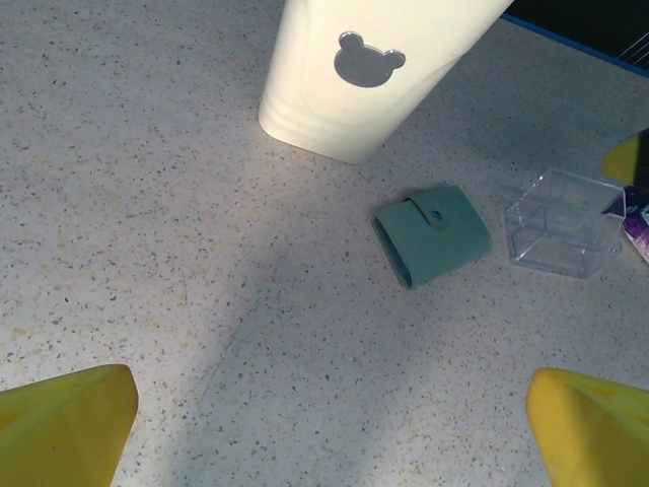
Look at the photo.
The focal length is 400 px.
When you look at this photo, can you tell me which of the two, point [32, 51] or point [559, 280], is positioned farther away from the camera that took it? Point [559, 280].
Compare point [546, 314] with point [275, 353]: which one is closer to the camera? Point [275, 353].
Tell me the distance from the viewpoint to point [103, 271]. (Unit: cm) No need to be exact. Approximately 28 cm.
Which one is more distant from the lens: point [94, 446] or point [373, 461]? Point [373, 461].
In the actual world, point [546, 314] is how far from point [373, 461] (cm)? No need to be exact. Approximately 24 cm.
